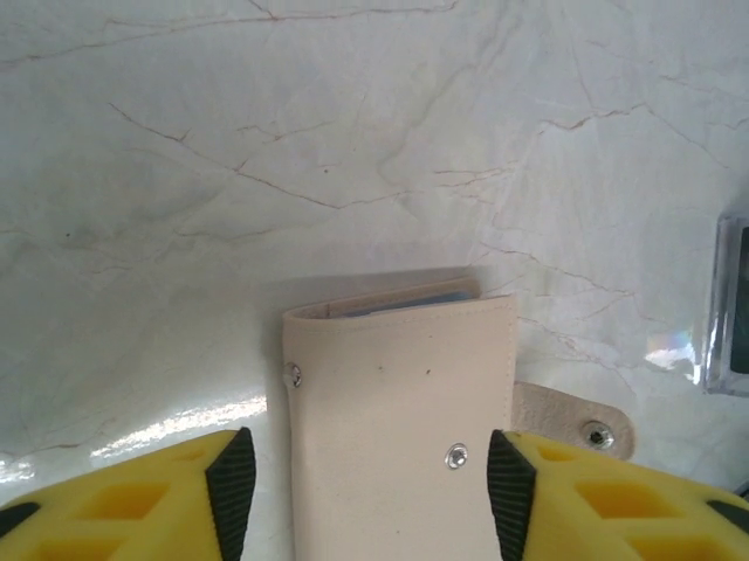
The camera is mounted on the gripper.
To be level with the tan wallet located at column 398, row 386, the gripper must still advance 3.8 centimeters.
